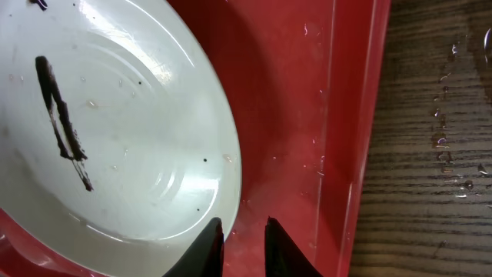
**Question:** The round shallow white plate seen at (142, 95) — left of the gripper or not? Reply YES or NO.
**Answer:** YES

**Question:** State whether the red tray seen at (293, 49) appears left or right of the gripper.
**Answer:** Right

**Question:** fingertips to the red tray, forward component along the tool axis only?
**Answer:** 3.9 cm

**Question:** how far do I still have to push forward to be even with the round shallow white plate
**Answer:** 4.7 cm

**Question:** wrist camera vertical offset from the tool axis to the round shallow white plate
**Answer:** Up by 3.9 cm

